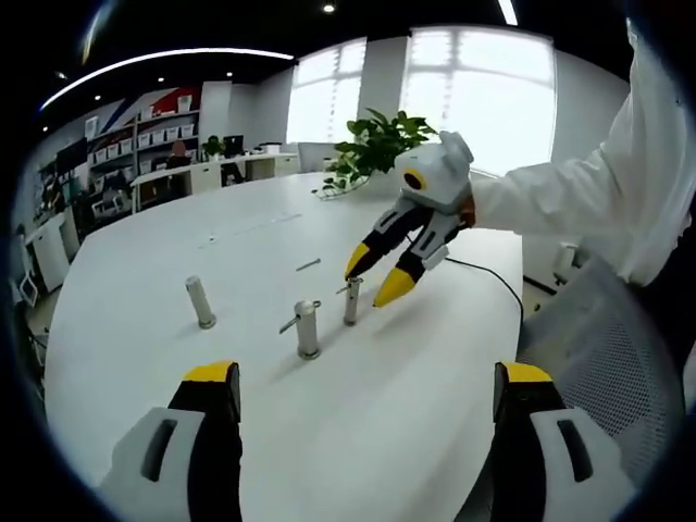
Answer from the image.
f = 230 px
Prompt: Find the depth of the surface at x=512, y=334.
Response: 0.278 metres

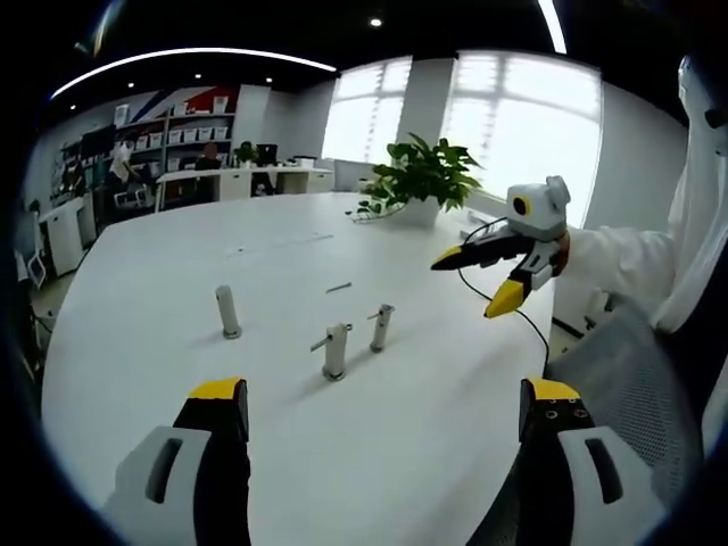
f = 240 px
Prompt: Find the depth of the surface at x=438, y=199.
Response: 0.781 metres

